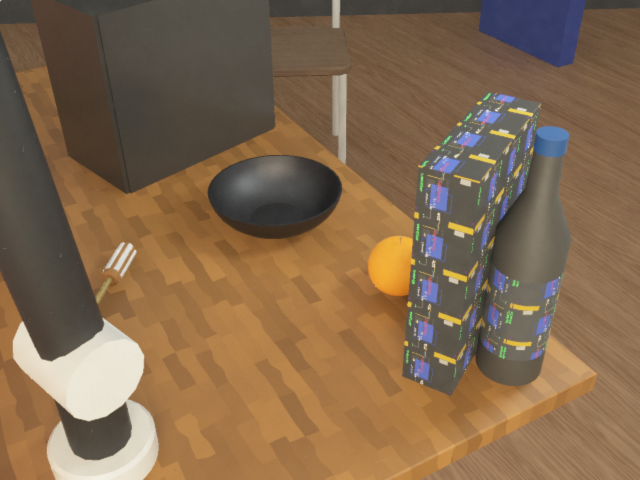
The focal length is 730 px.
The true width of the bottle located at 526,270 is 7.2 centimetres.
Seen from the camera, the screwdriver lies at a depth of 98.1 centimetres.
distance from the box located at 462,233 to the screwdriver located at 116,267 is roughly 49.9 centimetres
